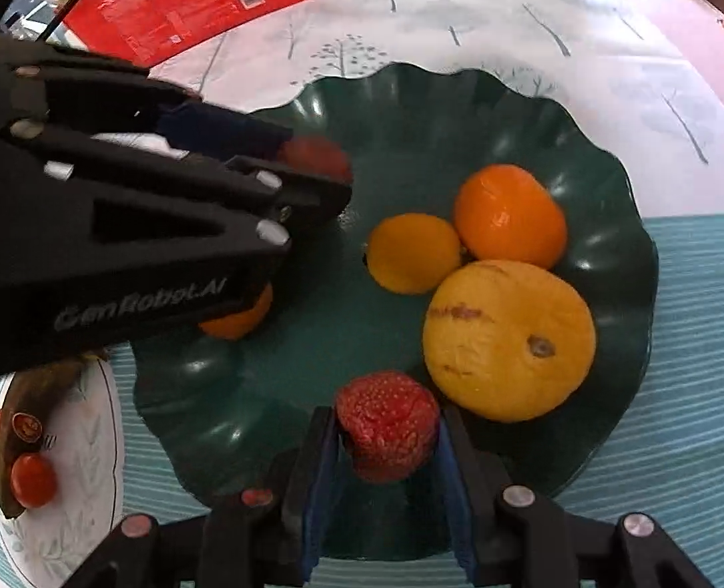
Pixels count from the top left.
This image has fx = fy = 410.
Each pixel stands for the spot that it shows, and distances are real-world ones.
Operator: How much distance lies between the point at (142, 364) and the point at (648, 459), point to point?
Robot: It's about 22.4 centimeters.
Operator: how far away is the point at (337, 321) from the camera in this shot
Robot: I'd say 17.2 centimeters.
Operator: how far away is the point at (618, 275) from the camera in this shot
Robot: I'd say 13.2 centimeters.
